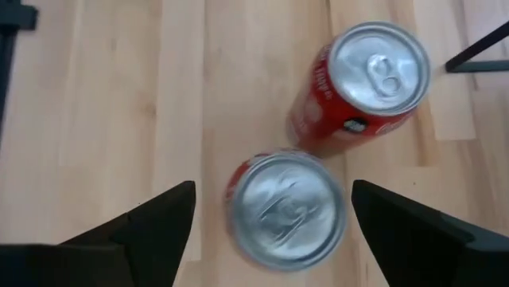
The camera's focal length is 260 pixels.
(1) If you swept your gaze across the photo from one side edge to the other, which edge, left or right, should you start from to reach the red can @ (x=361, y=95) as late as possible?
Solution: left
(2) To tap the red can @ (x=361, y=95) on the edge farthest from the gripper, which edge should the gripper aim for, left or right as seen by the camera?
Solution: right
